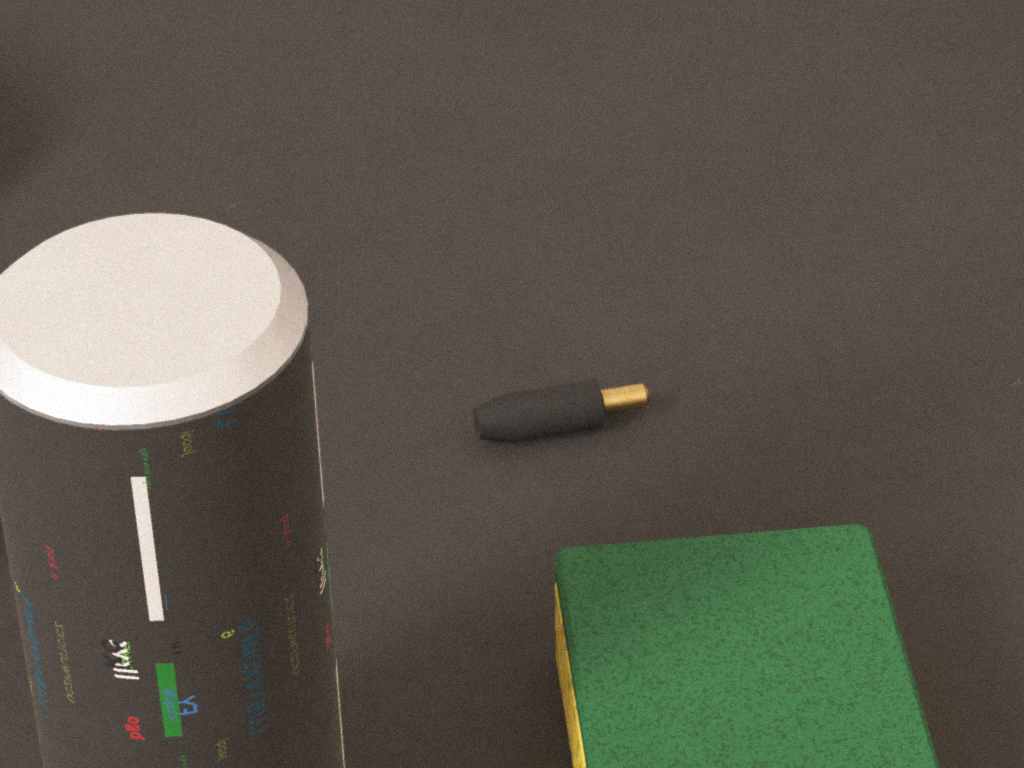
Q1. is the plug at pixel column 554, row 410 more distant from the lens than the spot at column 169, row 300
A1. yep

Q2. camera to the spot at column 799, row 481 distance pls
(Unit: millimeters)
A2. approx. 635 mm

Q3. For this image, determine the depth of the spot at column 221, row 553. (Unit: millimeters)
A3. approx. 471 mm

Q4. How far away from the viewer does the spot at column 15, row 509 sit? (Unit: millimeters)
A4. approx. 474 mm

Q5. Compared to the spot at column 239, row 478, how much farther from the lens is the spot at column 331, row 548? (Unit: millimeters)
A5. approx. 157 mm

Q6. depth from camera for the spot at column 817, row 639
(Unit: millimeters)
A6. approx. 556 mm

